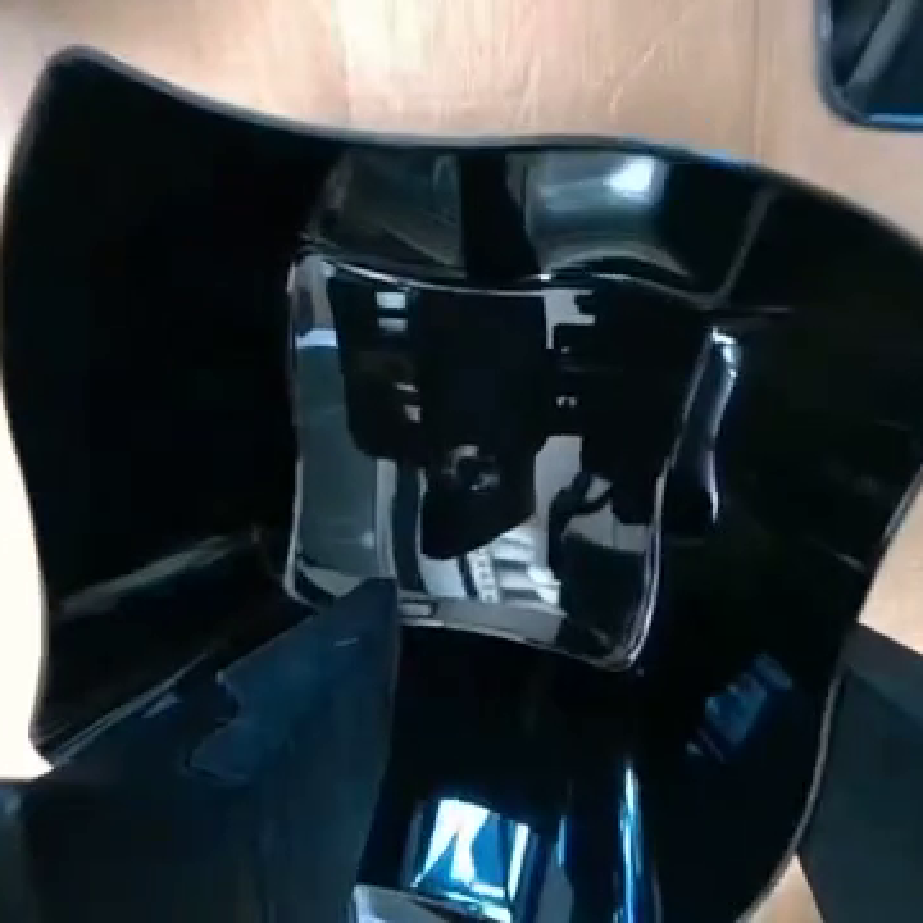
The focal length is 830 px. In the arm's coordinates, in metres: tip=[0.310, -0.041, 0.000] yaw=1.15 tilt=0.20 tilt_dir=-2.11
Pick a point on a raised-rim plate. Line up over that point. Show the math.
Raised-rim plate: pixel (485, 501)
Where the gripper would land: (553, 572)
Error right in the image ≈ -0.011 m
Error up in the image ≈ 0.009 m
Image right, in the arm's axes = (cos(yaw), sin(yaw)) = (cos(1.15), sin(1.15)) = (0.408, 0.913)
Image up, in the arm's axes = (-sin(yaw), cos(yaw)) = (-0.913, 0.408)
Move = error right * image right + error up * image up = -0.011 * (0.408, 0.913) + 0.009 * (-0.913, 0.408) = (-0.013, -0.006) m
New position = tip + move = (0.310, -0.041) + (-0.013, -0.006) = (0.297, -0.047) m
Length of the move = sqrt((-0.013)^2 + (-0.006)^2) = 0.014 m
Already lined up (within 0.02 m)? 0.014 < 0.02, so yes
